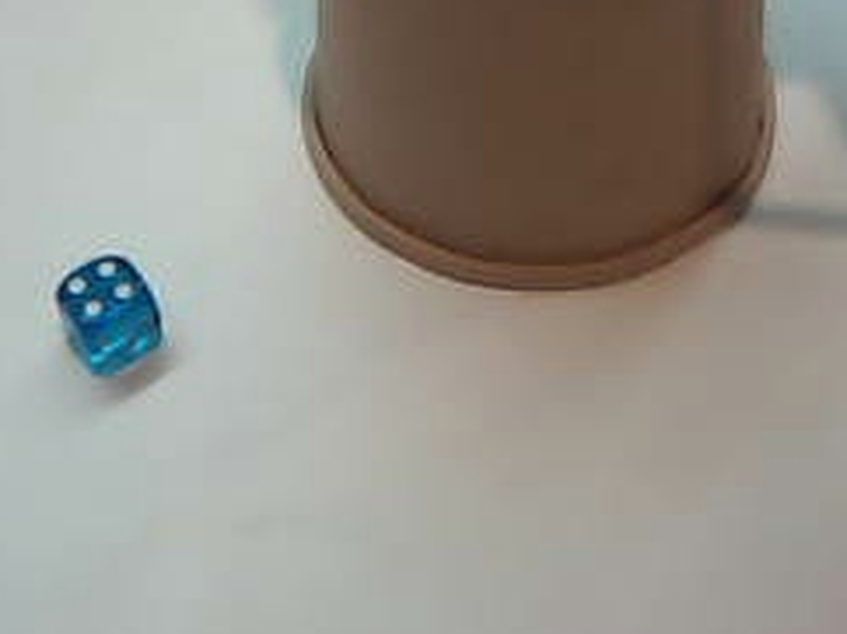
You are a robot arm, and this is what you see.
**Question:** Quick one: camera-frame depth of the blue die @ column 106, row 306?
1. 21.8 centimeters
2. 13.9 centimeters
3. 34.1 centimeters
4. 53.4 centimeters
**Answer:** 1.

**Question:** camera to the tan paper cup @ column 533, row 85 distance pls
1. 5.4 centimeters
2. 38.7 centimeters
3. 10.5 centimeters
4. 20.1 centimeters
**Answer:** 4.

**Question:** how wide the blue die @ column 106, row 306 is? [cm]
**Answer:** 1.2 centimeters

